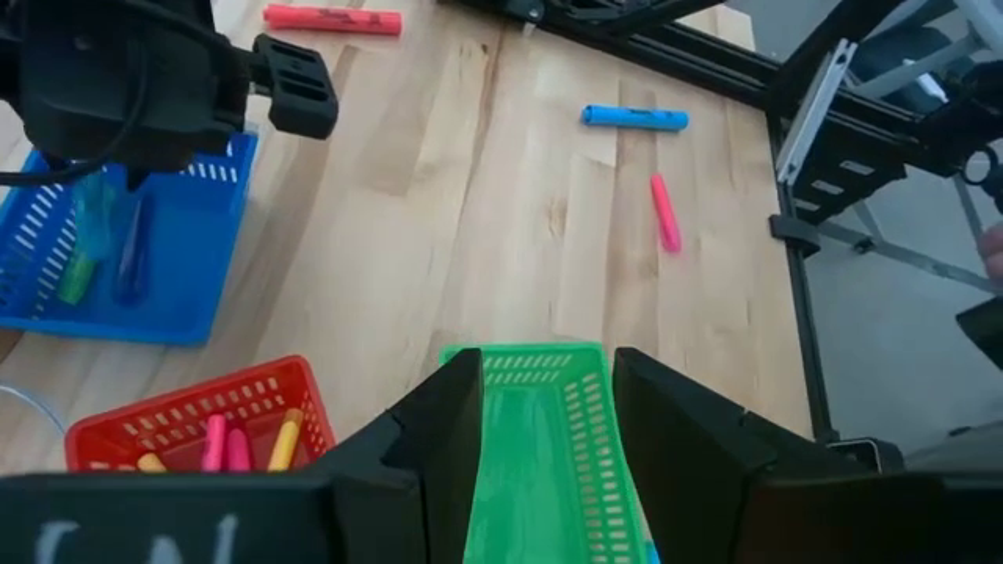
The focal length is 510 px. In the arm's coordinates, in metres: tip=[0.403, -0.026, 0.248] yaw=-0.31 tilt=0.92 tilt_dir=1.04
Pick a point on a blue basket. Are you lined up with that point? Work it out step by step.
Blue basket: pixel (94, 235)
Going straight down, the gripper lands at: (412, 514)
Gap right in the picture ≈ -0.220 m
Gap up in the picture ≈ 0.151 m
Picture right, in the arm's axes = (cos(yaw), sin(yaw)) = (cos(-0.31), sin(-0.31)) = (0.952, -0.305)
Picture up, in the arm's axes = (-sin(yaw), cos(yaw)) = (0.305, 0.952)
Move = gap right × picture right + gap up × picture up = -0.220 × (0.952, -0.305) + 0.151 × (0.305, 0.952) = (-0.163, 0.211) m
Target = tip + move = (0.403, -0.026) + (-0.163, 0.211) = (0.240, 0.185) m
Distance to move = √((-0.163)² + 0.211²) = 0.267 m
Lined up (within 0.02 m)? 0.267 ≥ 0.02, so no
